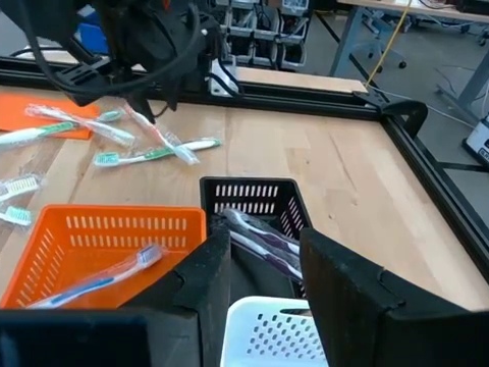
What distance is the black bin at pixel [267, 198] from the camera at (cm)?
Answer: I'd say 39.1 cm.
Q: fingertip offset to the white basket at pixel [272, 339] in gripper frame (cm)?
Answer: 2.0 cm right, 13.7 cm down and 9.1 cm forward in the gripper frame.
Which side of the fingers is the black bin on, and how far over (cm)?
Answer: 3.1 cm right, roughly.
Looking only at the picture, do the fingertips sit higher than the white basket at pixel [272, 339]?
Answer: Yes.
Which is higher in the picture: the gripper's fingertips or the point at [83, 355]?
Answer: The gripper's fingertips are higher in the picture.
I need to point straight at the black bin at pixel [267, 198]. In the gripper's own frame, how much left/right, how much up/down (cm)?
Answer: In the gripper frame, pointing the fingers straight at the black bin at pixel [267, 198] calls for a shift of 3.1 cm right and 9.6 cm down.
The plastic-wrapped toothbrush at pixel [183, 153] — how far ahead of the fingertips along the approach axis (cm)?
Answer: 36.4 cm or so.
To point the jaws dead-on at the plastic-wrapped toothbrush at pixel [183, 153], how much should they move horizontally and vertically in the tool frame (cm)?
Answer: To center the plastic-wrapped toothbrush at pixel [183, 153] on the tool axis, the gripper moves 8.0 cm left and 6.8 cm down.
